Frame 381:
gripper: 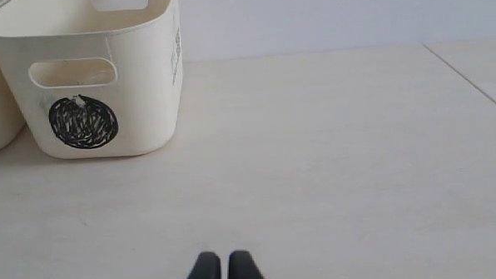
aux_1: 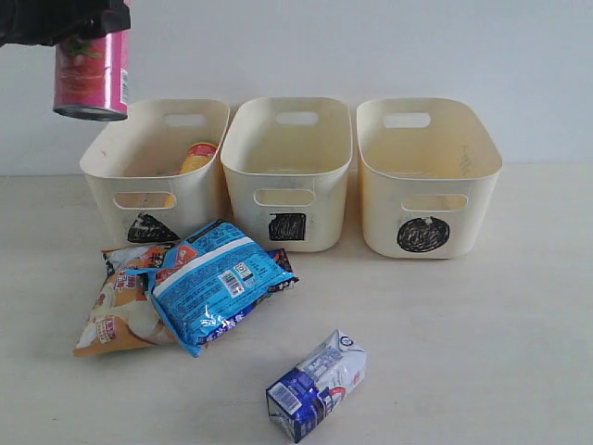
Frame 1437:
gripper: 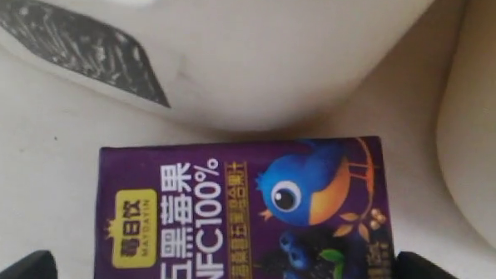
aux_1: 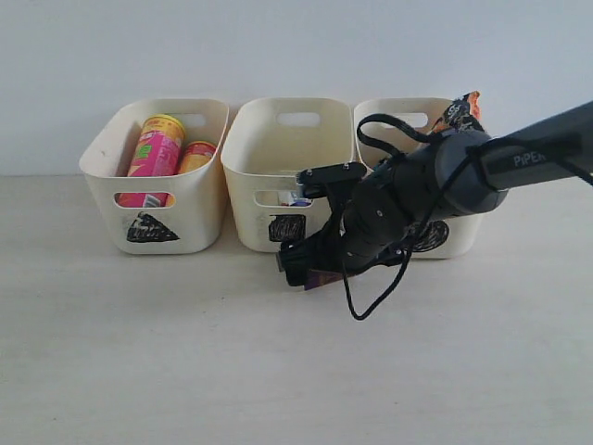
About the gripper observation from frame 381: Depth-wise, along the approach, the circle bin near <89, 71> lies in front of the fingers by 40.1 cm.
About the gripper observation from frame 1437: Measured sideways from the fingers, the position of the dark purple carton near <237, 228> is 0.3 cm to the right.
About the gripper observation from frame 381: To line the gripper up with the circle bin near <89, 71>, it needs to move 16.0 cm to the left.
